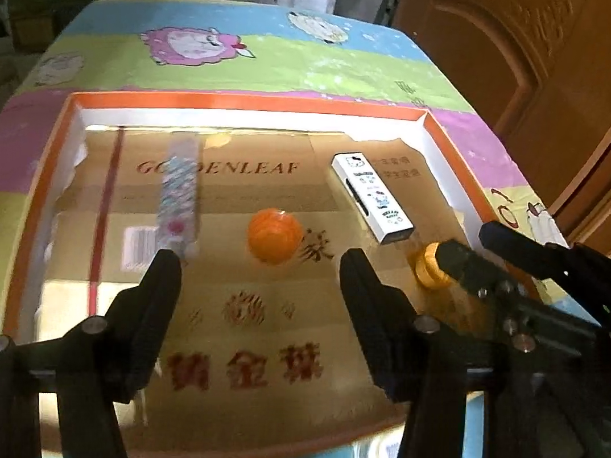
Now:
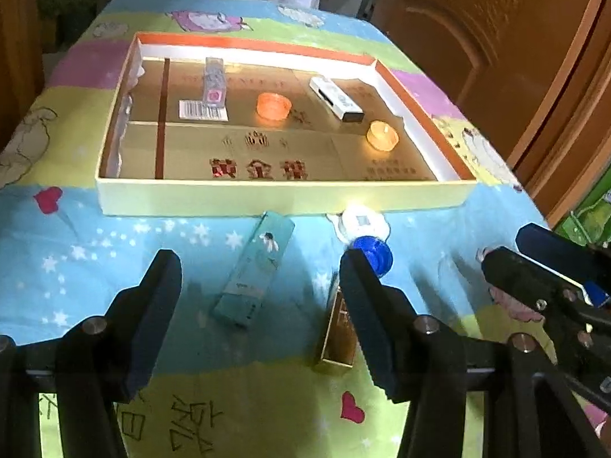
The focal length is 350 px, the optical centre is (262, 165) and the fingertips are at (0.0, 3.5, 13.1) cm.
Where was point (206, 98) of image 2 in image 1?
[164, 229]
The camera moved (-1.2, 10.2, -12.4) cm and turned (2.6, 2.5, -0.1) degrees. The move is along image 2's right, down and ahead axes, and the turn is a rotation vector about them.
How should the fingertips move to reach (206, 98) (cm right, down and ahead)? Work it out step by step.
Match in image 1: (164, 229)
Lens distortion: small
With the camera's turn undone = (164, 229) rotated by (-2.6, -2.5, 0.1) degrees = (146, 246)
Disparity in y = 246 − 98 = 148 px
Pixels from centre = 246 − 165 = 81 px
Depth = (focal length × move down − pixels from centre × move ahead) ÷ disparity = (350 × 10.2 − 81 × (-12.4)) ÷ 148 = (3570 − (-1004.4)) ÷ 148 = 4574.4 ÷ 148 = 30.9 cm
Right of the camera ≈ -5.0 cm
Down from the camera ≈ -6.1 cm
Offset = (right, down, depth) − fingertips = (-5.0, -6.1, 30.9) − (0.0, 3.5, 13.1) = (-5.0, -9.6, 17.8) cm
Between the fingers? no
